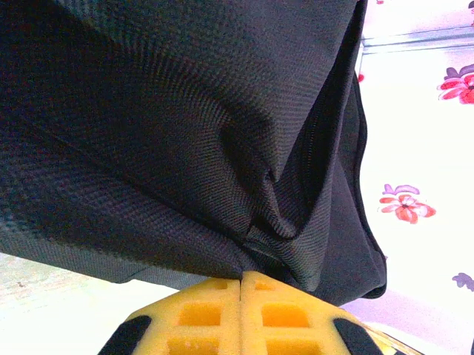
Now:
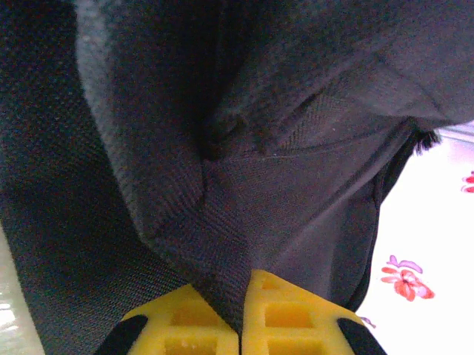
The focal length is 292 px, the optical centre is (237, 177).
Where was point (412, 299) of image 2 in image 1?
[415, 222]
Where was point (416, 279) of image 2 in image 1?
[415, 200]
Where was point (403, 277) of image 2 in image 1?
[402, 203]
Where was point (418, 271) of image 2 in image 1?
[415, 193]
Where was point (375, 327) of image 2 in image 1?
[387, 258]
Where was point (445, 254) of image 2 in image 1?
[437, 168]
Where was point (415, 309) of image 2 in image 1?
[418, 230]
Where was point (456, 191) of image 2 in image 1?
[434, 102]
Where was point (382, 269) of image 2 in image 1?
[380, 200]
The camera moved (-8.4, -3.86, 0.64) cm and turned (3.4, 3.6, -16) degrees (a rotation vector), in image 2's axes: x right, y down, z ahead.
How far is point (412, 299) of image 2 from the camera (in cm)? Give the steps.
Same point in image 1: (415, 222)
Lens distortion: small
With the camera's turn undone = (415, 222) rotated by (-3.4, -3.6, 16) degrees = (372, 282)
Parallax in x = 372 - 412 = -40 px
Pixels from centre = 372 - 237 = 135 px
Depth = (focal length · move right - pixels from centre · move ahead) / parallax = (292 · (-8.4) - 135 · 0.64) / (-40) = (-2452.8 - 86.4) / (-40) = -2539.2 / (-40) = 63.5 cm
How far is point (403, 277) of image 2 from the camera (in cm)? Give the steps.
Same point in image 1: (402, 203)
Lens distortion: small
With the camera's turn undone = (402, 203) rotated by (-3.4, -3.6, 16) degrees = (365, 260)
Parallax in x = 365 - 403 = -38 px
Pixels from centre = 365 - 237 = 128 px
Depth = (focal length · move right - pixels from centre · move ahead) / parallax = (292 · (-8.4) - 128 · 0.64) / (-38) = (-2452.8 - 81.92) / (-38) = -2534.72 / (-38) = 66.7 cm
